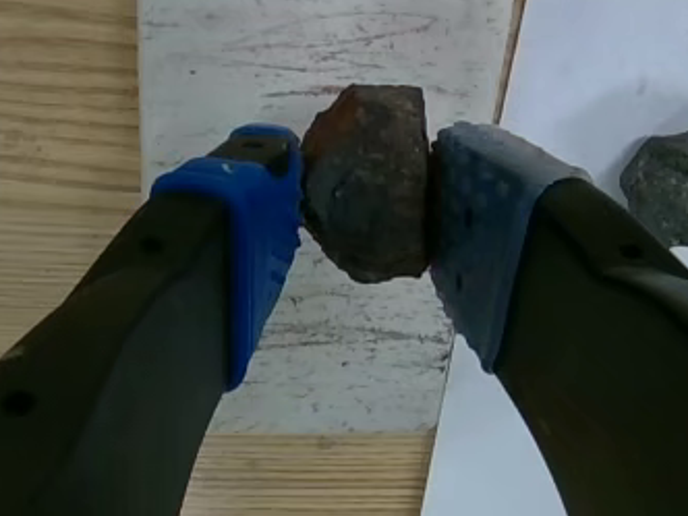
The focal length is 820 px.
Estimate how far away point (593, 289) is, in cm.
9.7
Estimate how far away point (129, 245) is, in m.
0.103
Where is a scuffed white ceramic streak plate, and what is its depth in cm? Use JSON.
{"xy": [258, 25], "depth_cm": 13.0}
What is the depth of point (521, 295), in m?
0.115
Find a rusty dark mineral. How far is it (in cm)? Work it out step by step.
Position in the image: (363, 150)
Edge pixels: (365, 86), (365, 282)
Apparent span = 282 - 86 = 196 px
Physical span ≈ 3.3 cm
Depth = focal length * physical span / apparent span = 820 * 3.3 / 196 = 13.8 cm
